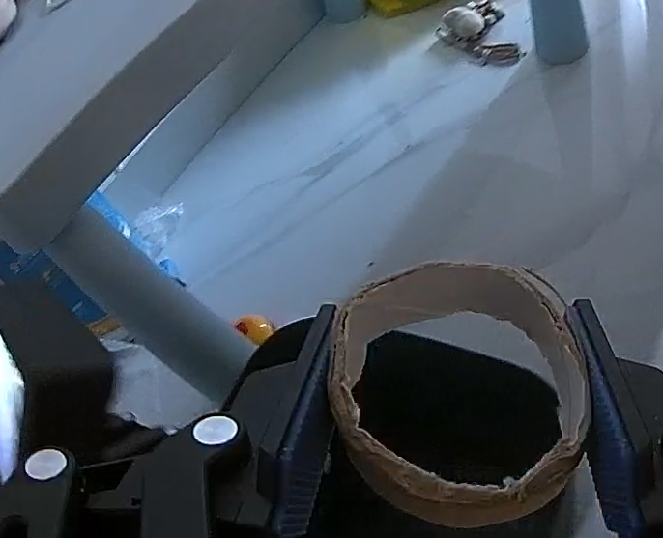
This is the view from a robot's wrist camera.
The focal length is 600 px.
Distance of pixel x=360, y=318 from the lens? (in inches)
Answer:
The camera sees pixel x=360, y=318 at a depth of 5 inches.
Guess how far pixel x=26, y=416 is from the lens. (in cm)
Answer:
Relative to the camera, pixel x=26, y=416 sits at a depth of 15 centimeters.
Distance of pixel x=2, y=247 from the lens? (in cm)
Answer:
Along the camera's viewing axis, pixel x=2, y=247 is 70 centimeters out.
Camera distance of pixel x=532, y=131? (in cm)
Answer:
Seen from the camera, pixel x=532, y=131 lies at a depth of 77 centimeters.
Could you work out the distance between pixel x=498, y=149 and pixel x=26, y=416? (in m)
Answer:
The distance of pixel x=498, y=149 from pixel x=26, y=416 is about 0.73 meters.
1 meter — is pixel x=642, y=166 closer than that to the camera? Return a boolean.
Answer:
true
